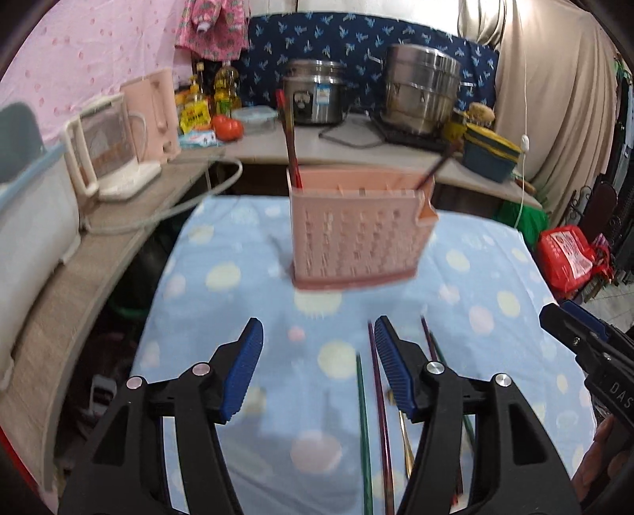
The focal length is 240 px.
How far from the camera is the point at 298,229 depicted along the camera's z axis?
259 millimetres

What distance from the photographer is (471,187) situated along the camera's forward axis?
58.8 centimetres

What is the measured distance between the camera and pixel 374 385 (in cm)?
23.3

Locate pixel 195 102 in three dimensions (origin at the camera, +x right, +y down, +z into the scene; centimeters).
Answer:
(-41.6, -52.9, 63.4)

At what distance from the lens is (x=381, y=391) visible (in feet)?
0.741

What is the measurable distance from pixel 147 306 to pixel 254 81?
1066 millimetres

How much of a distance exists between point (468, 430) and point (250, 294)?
0.325 metres

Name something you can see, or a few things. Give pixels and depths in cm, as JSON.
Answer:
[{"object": "green chopstick", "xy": [363, 428], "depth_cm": 19.7}]

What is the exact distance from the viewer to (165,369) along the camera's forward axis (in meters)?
0.224

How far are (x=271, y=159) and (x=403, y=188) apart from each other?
15.70 inches

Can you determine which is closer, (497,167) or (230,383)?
(230,383)

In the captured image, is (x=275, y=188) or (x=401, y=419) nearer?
(x=401, y=419)

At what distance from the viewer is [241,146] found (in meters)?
0.636

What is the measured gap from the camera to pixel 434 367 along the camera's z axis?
7.3 cm

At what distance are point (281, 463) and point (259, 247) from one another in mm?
306

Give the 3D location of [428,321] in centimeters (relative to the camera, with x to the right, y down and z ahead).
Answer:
(14.7, 8.5, 29.0)

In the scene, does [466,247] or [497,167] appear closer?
[466,247]

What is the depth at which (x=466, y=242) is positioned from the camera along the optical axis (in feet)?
1.371
